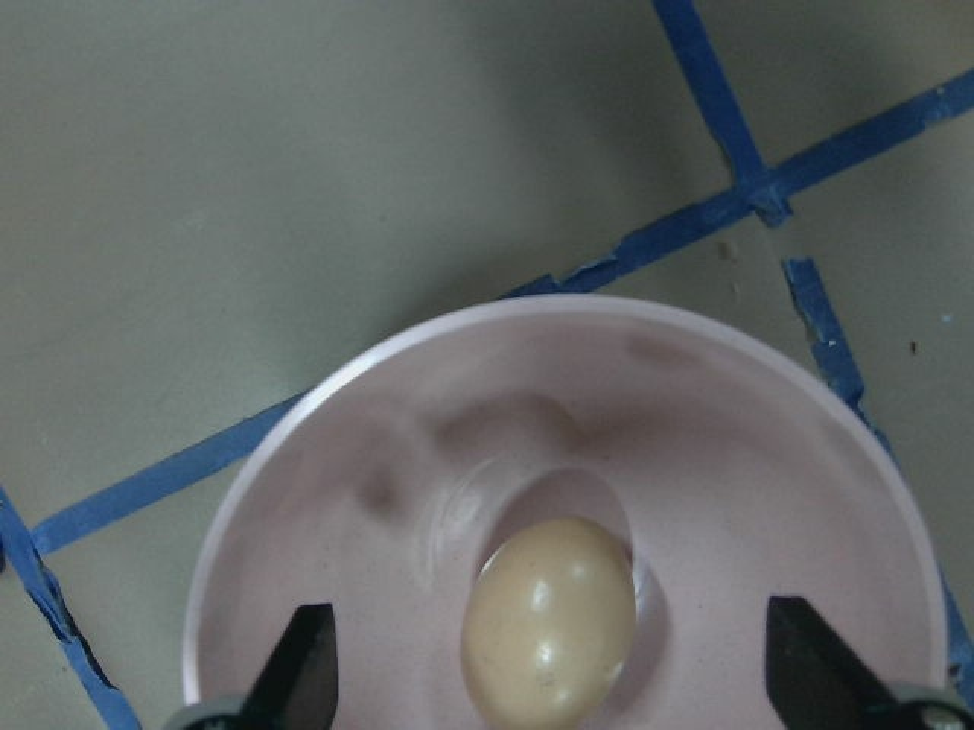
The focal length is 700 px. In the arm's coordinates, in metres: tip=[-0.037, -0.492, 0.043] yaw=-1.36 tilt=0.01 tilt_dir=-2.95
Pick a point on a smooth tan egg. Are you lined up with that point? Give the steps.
Smooth tan egg: at (548, 610)
Spot straight below the gripper: (542, 600)
Error right in the image ≈ 0.002 m
Error up in the image ≈ -0.002 m
Image right, in the arm's axes = (cos(yaw), sin(yaw)) = (cos(-1.36), sin(-1.36)) = (0.209, -0.978)
Image up, in the arm's axes = (-sin(yaw), cos(yaw)) = (0.978, 0.209)
Move = error right × image right + error up × image up = 0.002 × (0.209, -0.978) + (-0.002) × (0.978, 0.209) = (-0.002, -0.002) m
New position = tip + move = (-0.037, -0.492) + (-0.002, -0.002) = (-0.039, -0.494) m
Distance to move = √((-0.002)² + (-0.002)²) = 0.003 m
Lined up (within 0.02 m)? 0.003 < 0.02, so yes
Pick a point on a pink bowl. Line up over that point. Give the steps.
Pink bowl: at (352, 441)
Spot straight below the gripper: (542, 600)
Error right in the image ≈ -0.045 m
Error up in the image ≈ 0.040 m
Image right, in the arm's axes = (cos(yaw), sin(yaw)) = (cos(-1.36), sin(-1.36)) = (0.209, -0.978)
Image up, in the arm's axes = (-sin(yaw), cos(yaw)) = (0.978, 0.209)
Move = error right × image right + error up × image up = -0.045 × (0.209, -0.978) + 0.040 × (0.978, 0.209) = (0.030, 0.052) m
New position = tip + move = (-0.037, -0.492) + (0.030, 0.052) = (-0.007, -0.440) m
Distance to move = √(0.030² + 0.052²) = 0.060 m
Lined up before the move (within 0.02 m)? 0.060 ≥ 0.02, so no
